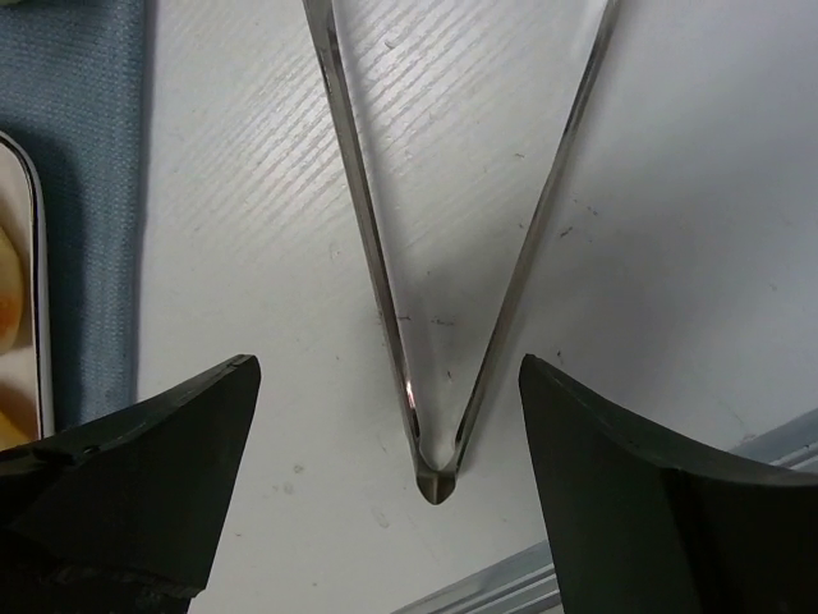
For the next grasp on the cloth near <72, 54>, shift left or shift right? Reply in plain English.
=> With respect to the fingers, the cloth near <72, 54> is located on the left.
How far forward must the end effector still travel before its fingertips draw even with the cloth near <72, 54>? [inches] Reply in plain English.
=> Counting only the direction the gripper points, the cloth near <72, 54> is ahead of the jaw tips by 5.2 inches.
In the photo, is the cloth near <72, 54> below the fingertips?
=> No.
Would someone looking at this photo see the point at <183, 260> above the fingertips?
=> Yes.
